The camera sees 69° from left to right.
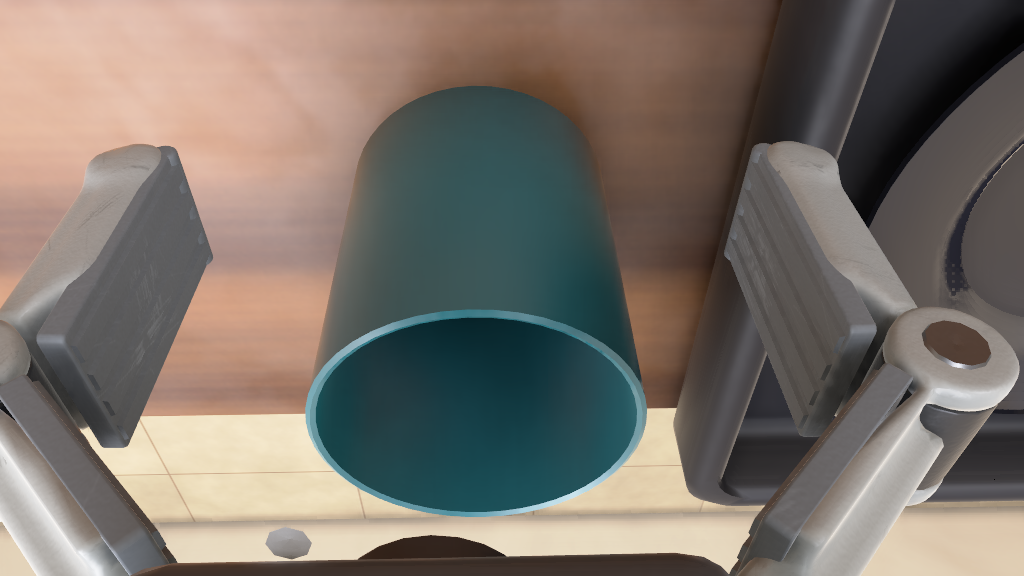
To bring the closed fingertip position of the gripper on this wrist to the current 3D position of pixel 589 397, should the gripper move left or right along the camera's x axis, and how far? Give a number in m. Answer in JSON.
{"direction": "right", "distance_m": 0.027}

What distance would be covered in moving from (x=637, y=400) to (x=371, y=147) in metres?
0.094

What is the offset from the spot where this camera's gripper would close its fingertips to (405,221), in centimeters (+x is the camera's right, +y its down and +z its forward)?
(-1.4, 0.2, 2.0)

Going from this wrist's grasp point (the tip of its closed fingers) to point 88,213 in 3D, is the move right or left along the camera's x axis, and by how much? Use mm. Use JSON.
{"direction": "left", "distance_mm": 54}

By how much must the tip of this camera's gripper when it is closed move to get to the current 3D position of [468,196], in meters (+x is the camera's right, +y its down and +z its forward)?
(-0.001, -0.003, 0.021)

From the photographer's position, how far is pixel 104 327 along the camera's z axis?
4.06 inches

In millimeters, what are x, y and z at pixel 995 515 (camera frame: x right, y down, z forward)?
(1164, 547, 1811)

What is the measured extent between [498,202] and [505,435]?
68 millimetres

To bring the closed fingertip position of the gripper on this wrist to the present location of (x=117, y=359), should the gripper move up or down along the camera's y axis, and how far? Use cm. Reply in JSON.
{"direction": "down", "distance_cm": 2.6}

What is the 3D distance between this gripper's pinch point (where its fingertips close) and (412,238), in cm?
2.0

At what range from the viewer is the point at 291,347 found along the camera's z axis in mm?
255

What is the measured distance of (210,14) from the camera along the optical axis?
17.6cm

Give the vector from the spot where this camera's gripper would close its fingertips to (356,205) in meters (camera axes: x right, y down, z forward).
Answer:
(-0.029, -0.003, 0.042)

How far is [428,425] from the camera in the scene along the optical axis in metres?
0.193

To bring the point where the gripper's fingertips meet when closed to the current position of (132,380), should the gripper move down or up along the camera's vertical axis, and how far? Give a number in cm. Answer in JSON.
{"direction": "down", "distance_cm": 3.0}

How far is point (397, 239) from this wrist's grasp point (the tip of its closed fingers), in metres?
0.023

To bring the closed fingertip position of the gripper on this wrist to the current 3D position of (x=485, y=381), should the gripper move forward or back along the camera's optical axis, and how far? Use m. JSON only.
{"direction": "forward", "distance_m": 0.072}

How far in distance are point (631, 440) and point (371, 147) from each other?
98 millimetres

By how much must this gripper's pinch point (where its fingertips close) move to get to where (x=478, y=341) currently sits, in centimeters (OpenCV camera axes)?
(-0.2, 3.2, 8.3)

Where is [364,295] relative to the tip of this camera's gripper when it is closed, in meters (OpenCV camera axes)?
(-0.021, 0.017, 0.009)
